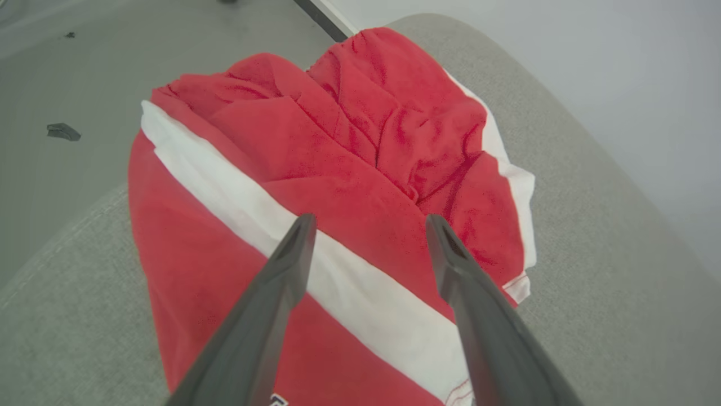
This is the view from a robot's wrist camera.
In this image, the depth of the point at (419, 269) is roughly 148 millimeters.
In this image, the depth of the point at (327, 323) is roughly 130 millimeters.
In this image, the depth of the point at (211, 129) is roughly 143 millimeters.
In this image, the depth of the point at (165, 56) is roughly 517 millimeters.
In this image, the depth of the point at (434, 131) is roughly 170 millimeters.
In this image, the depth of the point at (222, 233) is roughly 129 millimeters.
